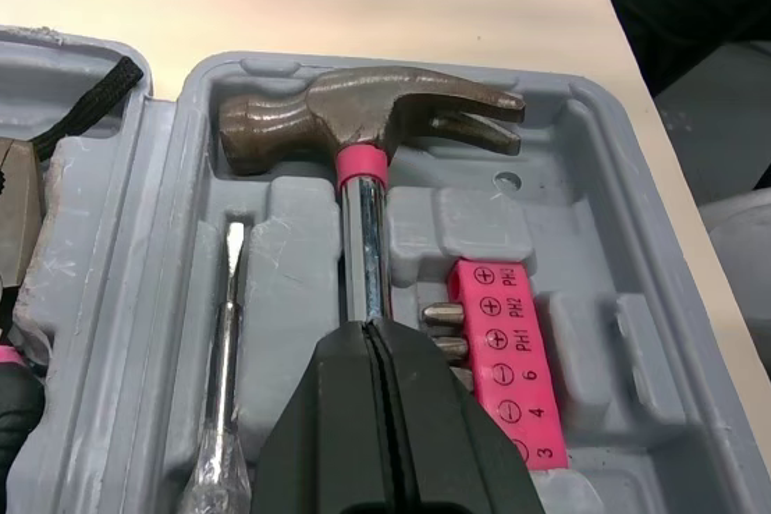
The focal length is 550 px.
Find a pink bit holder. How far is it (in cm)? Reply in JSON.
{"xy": [508, 357], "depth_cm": 10.6}
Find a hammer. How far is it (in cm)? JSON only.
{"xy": [356, 113], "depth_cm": 13.3}
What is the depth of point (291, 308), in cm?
11.0
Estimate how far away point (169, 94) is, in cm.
15.9
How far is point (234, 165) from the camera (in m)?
0.137
